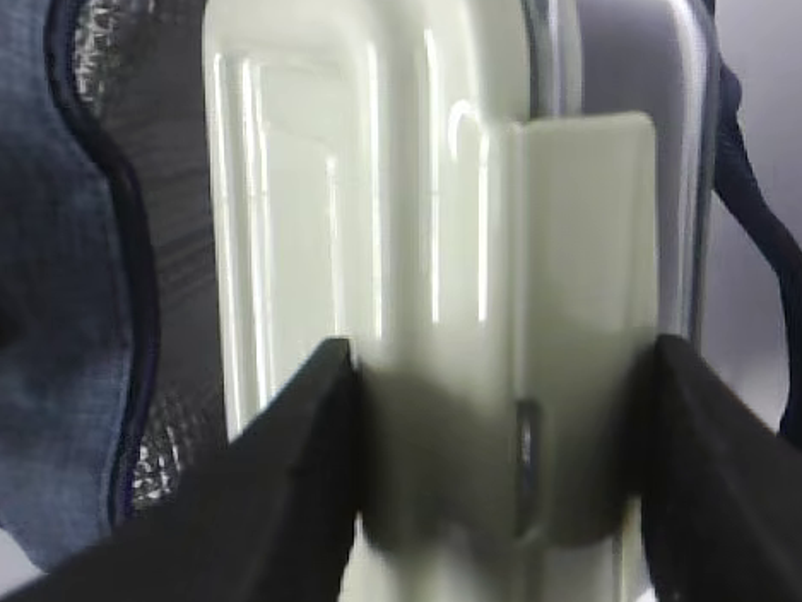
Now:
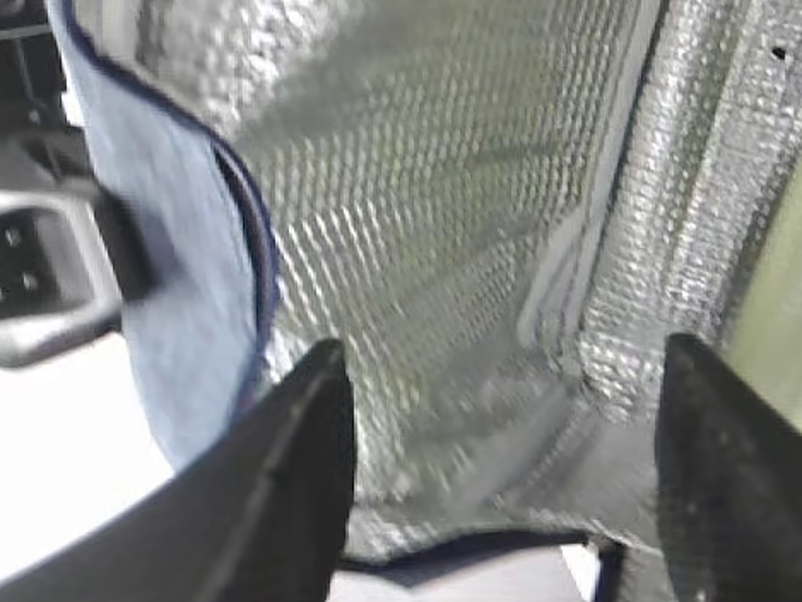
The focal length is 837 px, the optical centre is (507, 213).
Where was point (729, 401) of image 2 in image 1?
on the gripper
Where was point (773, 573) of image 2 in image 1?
on the gripper
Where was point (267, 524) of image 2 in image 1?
on the gripper
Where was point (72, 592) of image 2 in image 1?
on the gripper
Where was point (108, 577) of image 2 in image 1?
on the gripper
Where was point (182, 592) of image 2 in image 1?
on the gripper
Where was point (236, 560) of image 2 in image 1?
on the gripper
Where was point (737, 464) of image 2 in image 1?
on the gripper
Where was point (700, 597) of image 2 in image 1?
on the gripper
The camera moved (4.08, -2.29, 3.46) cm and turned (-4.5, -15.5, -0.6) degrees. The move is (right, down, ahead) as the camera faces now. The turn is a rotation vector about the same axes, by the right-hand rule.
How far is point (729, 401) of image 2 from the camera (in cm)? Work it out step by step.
Same point in image 1: it moves with the camera, so can't triangulate
Depth by eye ~ 9.7 cm
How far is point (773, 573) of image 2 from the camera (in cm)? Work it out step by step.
Same point in image 1: it moves with the camera, so can't triangulate
Depth by eye ~ 7.4 cm
